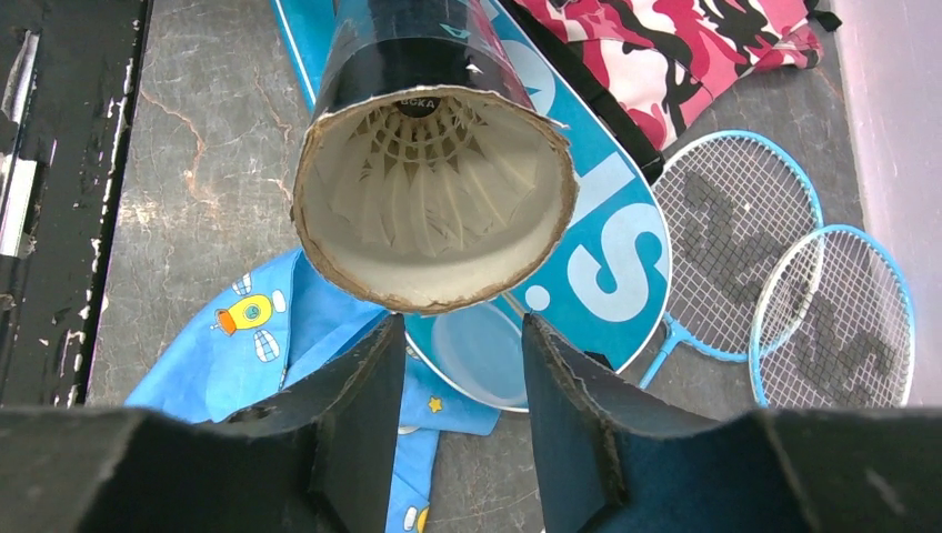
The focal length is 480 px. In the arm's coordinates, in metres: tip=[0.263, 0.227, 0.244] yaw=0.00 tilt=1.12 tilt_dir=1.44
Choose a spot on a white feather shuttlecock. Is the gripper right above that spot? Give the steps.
White feather shuttlecock: at (433, 204)
Where the gripper would land: (388, 352)
Error right in the image ≈ -0.014 m (measured in the arm's xy plane; from this camera angle, the point appears right of the landing spot)
Error up in the image ≈ 0.031 m
Image right, in the arm's axes = (cos(yaw), sin(yaw)) = (cos(0.00), sin(0.00)) = (1.000, 0.000)
Image up, in the arm's axes = (-sin(yaw), cos(yaw)) = (0.000, 1.000)
Move = error right * image right + error up * image up = -0.014 * (1.000, 0.000) + 0.031 * (0.000, 1.000) = (-0.014, 0.031) m
New position = tip + move = (0.263, 0.227) + (-0.014, 0.031) = (0.249, 0.258) m
Length of the move = sqrt((-0.014)^2 + 0.031^2) = 0.034 m
Lined up (within 0.02 m)? 0.034 >= 0.02, so no
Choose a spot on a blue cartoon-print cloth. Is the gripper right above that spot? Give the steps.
Blue cartoon-print cloth: at (282, 322)
Where the gripper would land: (388, 352)
Error right in the image ≈ -0.075 m
Error up in the image ≈ 0.017 m
Image right, in the arm's axes = (cos(yaw), sin(yaw)) = (cos(0.00), sin(0.00)) = (1.000, 0.000)
Image up, in the arm's axes = (-sin(yaw), cos(yaw)) = (0.000, 1.000)
Move = error right * image right + error up * image up = -0.075 * (1.000, 0.000) + 0.017 * (0.000, 1.000) = (-0.075, 0.017) m
New position = tip + move = (0.263, 0.227) + (-0.075, 0.017) = (0.188, 0.244) m
Length of the move = sqrt((-0.075)^2 + 0.017^2) = 0.077 m
Lined up (within 0.02 m)? 0.077 >= 0.02, so no
